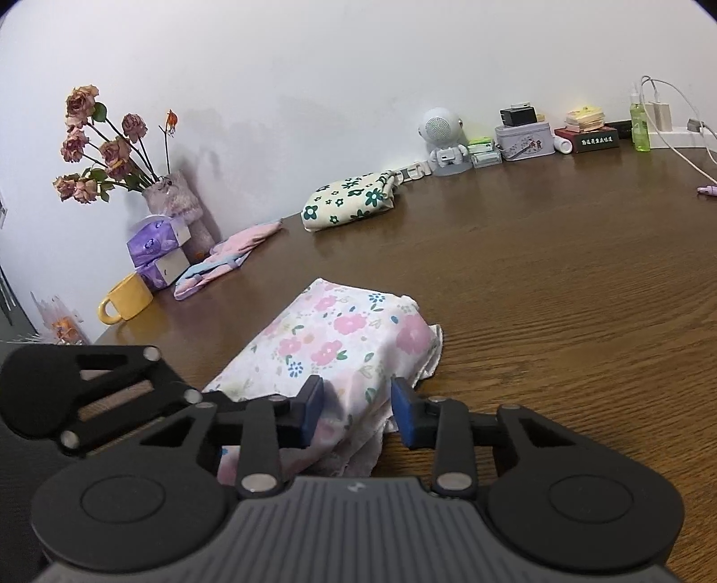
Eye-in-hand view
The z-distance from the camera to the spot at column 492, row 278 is 26 centimetres.
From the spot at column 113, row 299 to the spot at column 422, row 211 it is 66 centimetres.
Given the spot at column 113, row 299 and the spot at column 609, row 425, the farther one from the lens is the spot at column 113, row 299.
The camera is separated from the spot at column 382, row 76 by 56 centimetres.
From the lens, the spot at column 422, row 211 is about 46 centimetres away.
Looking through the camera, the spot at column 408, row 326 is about 17 centimetres away.
